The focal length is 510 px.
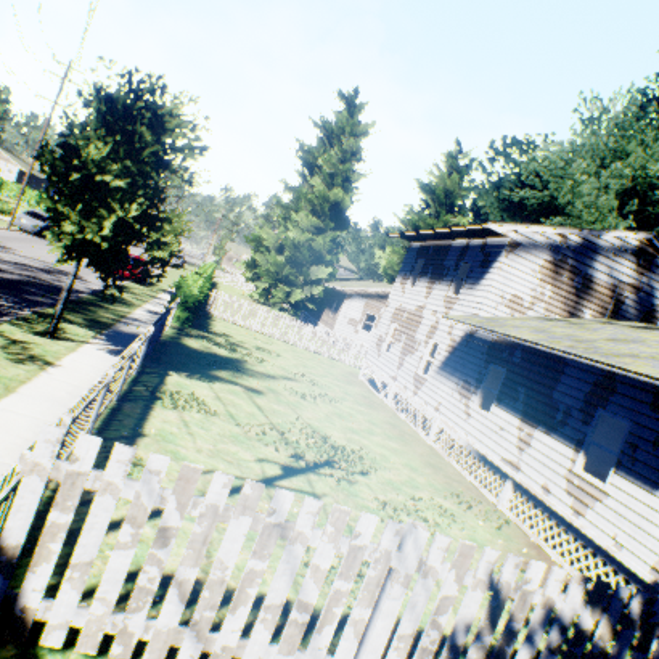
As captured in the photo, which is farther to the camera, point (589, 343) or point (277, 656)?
point (589, 343)

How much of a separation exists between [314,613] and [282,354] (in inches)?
801

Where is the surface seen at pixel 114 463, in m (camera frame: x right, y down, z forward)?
(-1.82, 1.13, 4.46)

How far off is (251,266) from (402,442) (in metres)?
41.1

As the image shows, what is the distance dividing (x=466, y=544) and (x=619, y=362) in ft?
23.1

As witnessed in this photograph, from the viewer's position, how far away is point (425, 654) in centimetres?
537

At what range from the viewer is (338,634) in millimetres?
6373

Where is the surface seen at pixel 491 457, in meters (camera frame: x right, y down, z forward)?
(4.67, 3.66, 14.88)

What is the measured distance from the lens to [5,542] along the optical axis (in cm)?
438

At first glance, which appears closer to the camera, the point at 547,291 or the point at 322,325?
the point at 547,291

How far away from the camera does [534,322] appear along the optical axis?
17.2 meters

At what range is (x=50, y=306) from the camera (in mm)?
17020

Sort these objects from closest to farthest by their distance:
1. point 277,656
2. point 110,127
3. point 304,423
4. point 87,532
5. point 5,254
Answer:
point 87,532
point 277,656
point 110,127
point 304,423
point 5,254

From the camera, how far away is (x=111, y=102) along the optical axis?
493 inches

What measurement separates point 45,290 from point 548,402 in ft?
59.4

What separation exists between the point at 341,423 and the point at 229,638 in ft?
39.6

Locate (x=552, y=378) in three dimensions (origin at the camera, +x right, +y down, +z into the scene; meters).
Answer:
(5.97, 1.30, 13.71)

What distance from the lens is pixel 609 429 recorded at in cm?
2031

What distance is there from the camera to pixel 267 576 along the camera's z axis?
22.9 feet

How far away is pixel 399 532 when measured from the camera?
5.11 meters

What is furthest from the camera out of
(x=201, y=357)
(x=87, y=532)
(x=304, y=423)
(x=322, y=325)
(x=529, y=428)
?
(x=322, y=325)

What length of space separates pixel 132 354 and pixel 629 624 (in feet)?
31.5

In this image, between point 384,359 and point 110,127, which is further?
point 384,359
